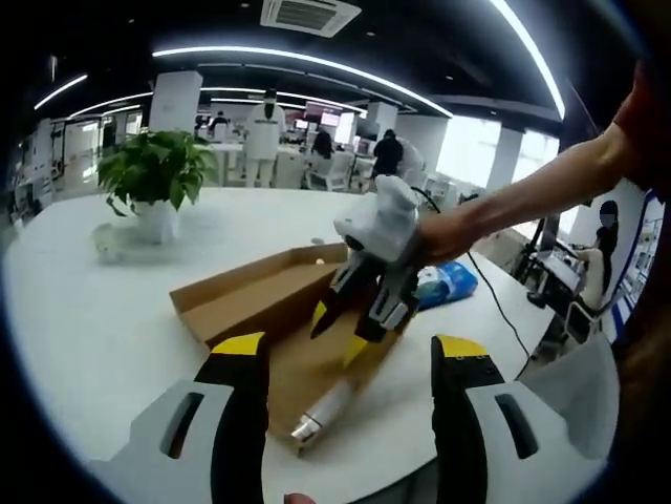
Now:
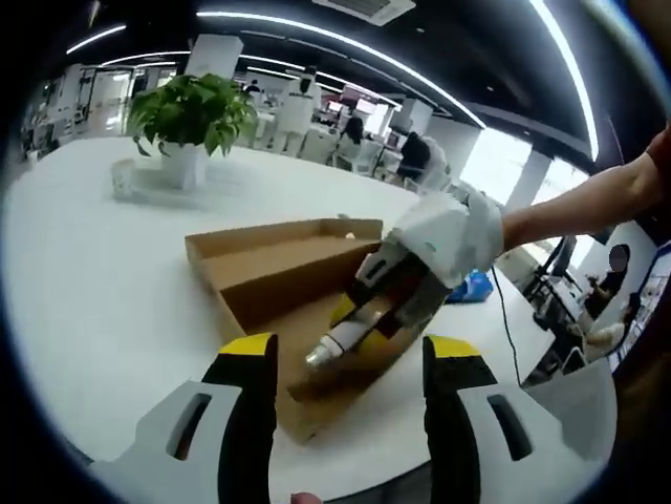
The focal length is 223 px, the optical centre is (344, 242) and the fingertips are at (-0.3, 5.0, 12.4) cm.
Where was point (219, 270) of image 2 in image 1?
[201, 319]
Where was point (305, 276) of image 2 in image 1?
[284, 309]
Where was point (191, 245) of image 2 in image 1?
[175, 299]
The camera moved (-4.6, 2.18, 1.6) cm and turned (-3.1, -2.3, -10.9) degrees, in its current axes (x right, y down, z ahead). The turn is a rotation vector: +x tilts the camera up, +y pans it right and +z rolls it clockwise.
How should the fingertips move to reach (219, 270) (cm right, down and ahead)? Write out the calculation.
Match in image 1: (201, 319)
Lens distortion: too large to triangulate
Estimated depth ≈ 24.7 cm
Right of the camera ≈ -15.7 cm
Down from the camera ≈ 3.5 cm
Offset = (right, down, depth) - fingertips = (-15.7, 3.5, 24.7) - (-0.3, 5.0, 12.4) = (-15.4, -1.5, 12.3) cm
Would closing now pinch that exact spot? no
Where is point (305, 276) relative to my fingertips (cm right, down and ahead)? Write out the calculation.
Match in image 1: (284, 309)
Lens distortion: too large to triangulate
Estimated depth ≈ 28.0 cm
Right of the camera = (x - centre x) × depth / focal length = (305 - 344) × 28.0 / 223 = -4.9 cm
Down from the camera = (y - centre y) × depth / focal length = (276 - 242) × 28.0 / 223 = 4.3 cm
Offset = (right, down, depth) - fingertips = (-4.9, 4.3, 28.0) - (-0.3, 5.0, 12.4) = (-4.6, -0.7, 15.6) cm
Would closing now pinch that exact spot? no
